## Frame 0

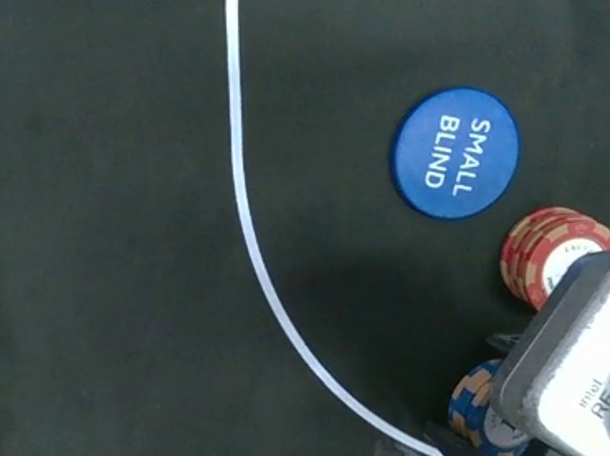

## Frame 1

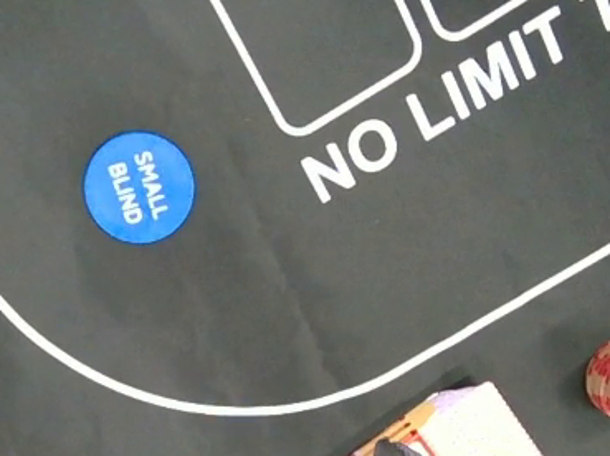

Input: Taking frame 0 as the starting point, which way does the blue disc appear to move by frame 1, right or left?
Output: left
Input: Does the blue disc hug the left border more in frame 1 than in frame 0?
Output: yes
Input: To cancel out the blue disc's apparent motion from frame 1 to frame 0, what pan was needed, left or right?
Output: right
